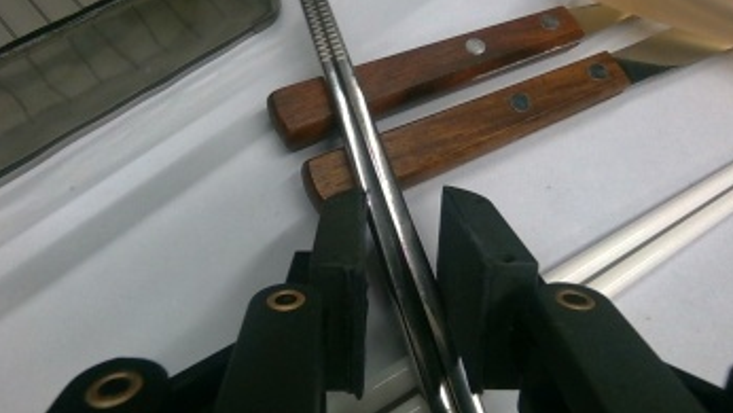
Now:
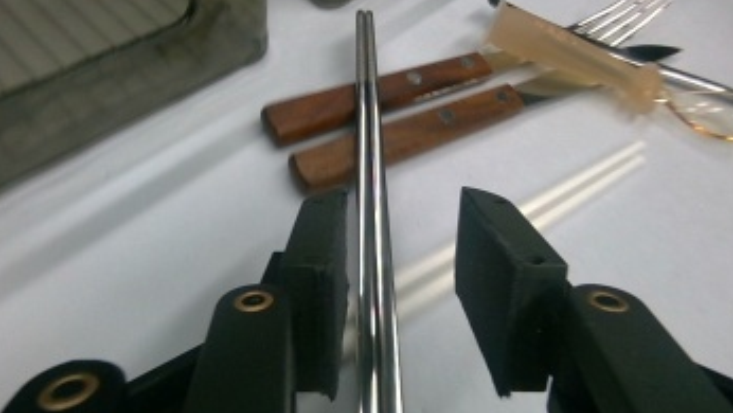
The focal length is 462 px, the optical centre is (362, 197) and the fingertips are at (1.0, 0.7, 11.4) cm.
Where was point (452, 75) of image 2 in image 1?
[527, 40]
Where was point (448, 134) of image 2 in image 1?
[521, 127]
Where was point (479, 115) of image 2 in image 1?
[565, 98]
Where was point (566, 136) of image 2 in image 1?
[686, 124]
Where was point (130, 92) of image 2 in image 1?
[101, 73]
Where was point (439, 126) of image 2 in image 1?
[509, 115]
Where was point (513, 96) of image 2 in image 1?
[614, 69]
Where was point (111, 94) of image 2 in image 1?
[72, 78]
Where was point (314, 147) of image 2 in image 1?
[336, 149]
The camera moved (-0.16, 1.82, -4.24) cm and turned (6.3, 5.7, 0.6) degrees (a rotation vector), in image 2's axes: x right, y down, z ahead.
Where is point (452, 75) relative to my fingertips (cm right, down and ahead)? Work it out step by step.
Match in image 1: (527, 40)
Lens distortion: small
With the camera's turn undone = (527, 40) rotated by (-6.3, -5.7, -0.6) degrees = (471, 97)
Parallax in y = 97 - 75 = 22 px
Pixels from centre = 97 - 197 = -100 px
Depth = (focal length * move down - pixels from centre * move ahead) / parallax = (462 * 1.82 - (-100) * (-4.24)) / 22 = (840.84 - 424) / 22 = 416.84 / 22 = 18.9 cm
Right of the camera = (x - centre x) * depth / focal length = (452 - 362) * 18.9 / 462 = 3.7 cm
Down from the camera = (y - centre y) * depth / focal length = (75 - 197) * 18.9 / 462 = -5.0 cm
Offset = (right, down, depth) - fingertips = (3.7, -5.0, 18.9) - (1.0, 0.7, 11.4) = (2.7, -5.7, 7.5) cm
Would closing now pinch that exact spot? no
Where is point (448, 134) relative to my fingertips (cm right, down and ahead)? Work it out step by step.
Match in image 1: (521, 127)
Lens distortion: small
With the camera's turn undone = (521, 127) rotated by (-6.3, -5.7, -0.6) degrees = (469, 178)
Parallax in y = 178 - 134 = 44 px
Pixels from centre = 178 - 197 = -19 px
Depth = (focal length * move down - pixels from centre * move ahead) / parallax = (462 * 1.82 - (-19) * (-4.24)) / 44 = (840.84 - 80.56) / 44 = 760.28 / 44 = 17.3 cm
Right of the camera = (x - centre x) * depth / focal length = (448 - 362) * 17.3 / 462 = 3.2 cm
Down from the camera = (y - centre y) * depth / focal length = (134 - 197) * 17.3 / 462 = -2.4 cm
Offset = (right, down, depth) - fingertips = (3.2, -2.4, 17.3) - (1.0, 0.7, 11.4) = (2.2, -3.1, 5.9) cm
Would closing now pinch that exact spot? no
